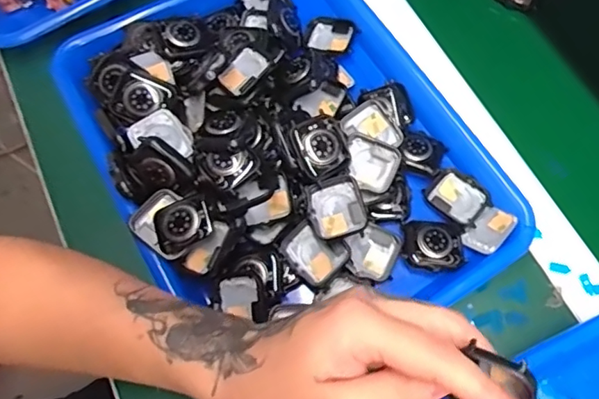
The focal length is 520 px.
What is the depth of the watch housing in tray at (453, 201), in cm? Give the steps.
Edges: (435, 177), (479, 214)
Physical size ≈ 4.5 cm
Size in the image = sqrt((479 - 435)^2 + (214 - 177)^2) = 57 px
Distance = focal length * physical size / size in the image = 520 * 4.5 / 57 = 41.1 cm
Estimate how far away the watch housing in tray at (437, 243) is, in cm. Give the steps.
Edges: (402, 247), (462, 247)
Physical size ≈ 4.3 cm
Size in the image = 462 - 402 = 60 px
Distance = focal length * physical size / size in the image = 520 * 4.3 / 60 = 37.3 cm
